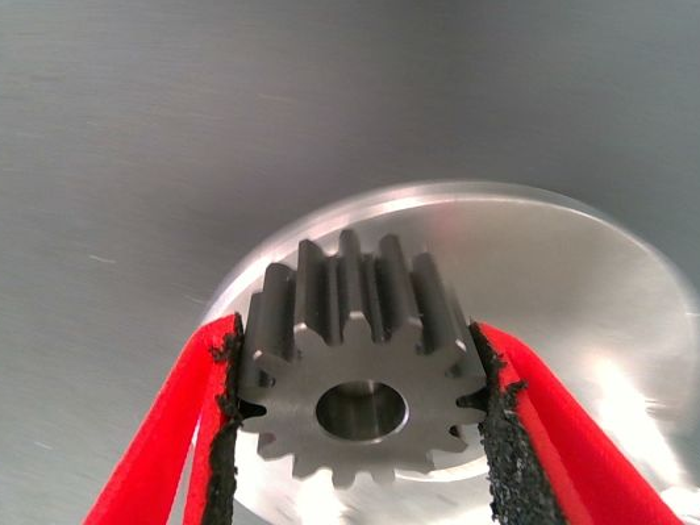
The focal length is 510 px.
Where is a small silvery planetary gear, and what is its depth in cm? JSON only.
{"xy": [359, 374], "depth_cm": 7.9}
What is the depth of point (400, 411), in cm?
8.6
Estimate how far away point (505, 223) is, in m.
0.11
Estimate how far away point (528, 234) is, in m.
0.11
